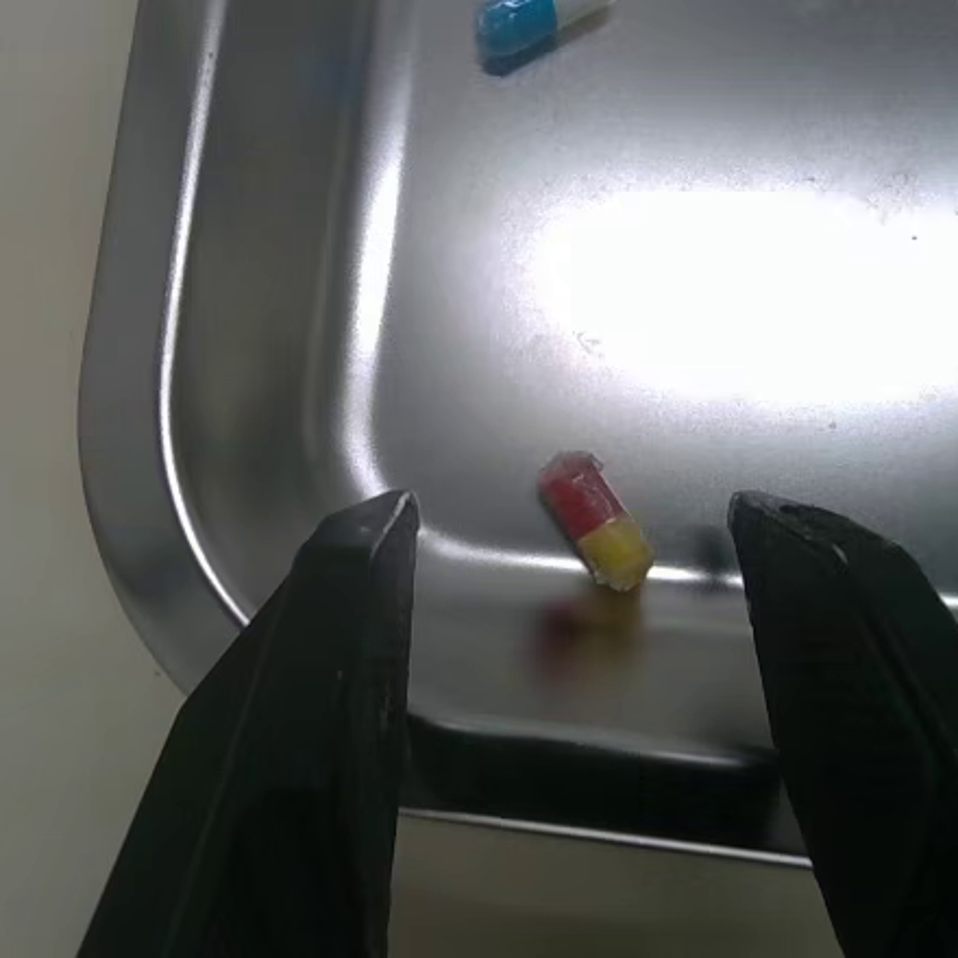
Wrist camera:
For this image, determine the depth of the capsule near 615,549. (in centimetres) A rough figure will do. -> 11 centimetres.
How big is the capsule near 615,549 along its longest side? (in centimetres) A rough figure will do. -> 2 centimetres.
